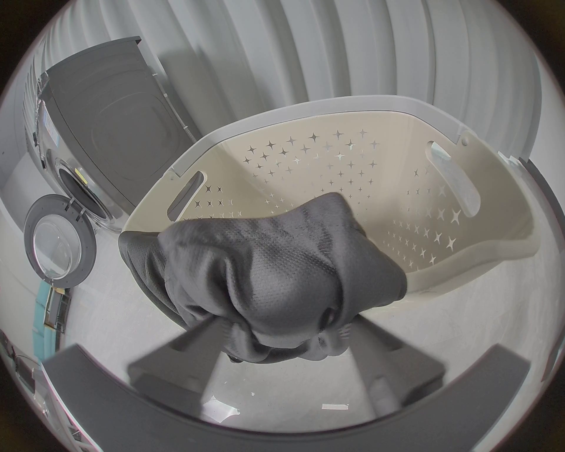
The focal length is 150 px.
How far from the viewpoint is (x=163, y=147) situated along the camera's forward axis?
39.6cm

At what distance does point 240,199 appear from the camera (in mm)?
344

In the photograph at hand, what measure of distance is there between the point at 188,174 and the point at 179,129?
1.362ft

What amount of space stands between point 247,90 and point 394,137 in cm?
62.7

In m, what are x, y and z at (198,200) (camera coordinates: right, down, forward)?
(-0.153, -0.045, 0.253)

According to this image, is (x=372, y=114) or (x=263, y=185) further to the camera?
(x=263, y=185)

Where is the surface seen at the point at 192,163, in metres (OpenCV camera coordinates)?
(-0.162, -0.111, 0.237)

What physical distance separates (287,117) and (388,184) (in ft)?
0.718

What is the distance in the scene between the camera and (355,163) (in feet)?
0.824

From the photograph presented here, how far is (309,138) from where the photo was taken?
24.0 centimetres

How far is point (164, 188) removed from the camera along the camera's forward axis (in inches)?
7.62

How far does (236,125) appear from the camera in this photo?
24.2 centimetres

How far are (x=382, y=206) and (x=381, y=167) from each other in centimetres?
8.9

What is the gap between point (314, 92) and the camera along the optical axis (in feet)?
1.624

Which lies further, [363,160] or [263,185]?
[263,185]

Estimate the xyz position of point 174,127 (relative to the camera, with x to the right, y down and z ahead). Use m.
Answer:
(-0.397, -0.358, 0.423)

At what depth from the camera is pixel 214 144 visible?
10.33 inches

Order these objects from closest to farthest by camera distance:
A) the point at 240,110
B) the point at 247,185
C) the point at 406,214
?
the point at 406,214 < the point at 247,185 < the point at 240,110

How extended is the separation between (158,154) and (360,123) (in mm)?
560

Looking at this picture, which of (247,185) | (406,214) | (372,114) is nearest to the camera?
(372,114)

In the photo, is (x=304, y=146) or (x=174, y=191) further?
(x=304, y=146)

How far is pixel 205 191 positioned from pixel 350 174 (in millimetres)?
277

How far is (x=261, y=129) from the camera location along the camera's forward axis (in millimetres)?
242
